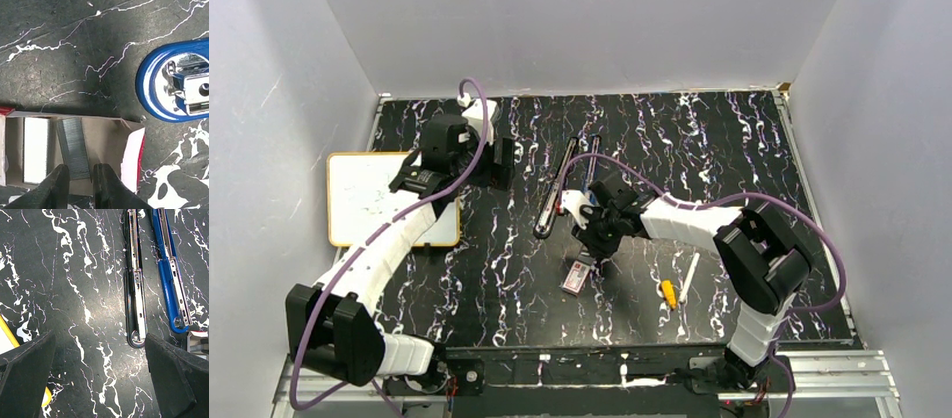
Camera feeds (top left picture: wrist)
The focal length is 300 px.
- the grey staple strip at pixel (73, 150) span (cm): 3.3
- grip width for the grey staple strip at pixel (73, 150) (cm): 1.3
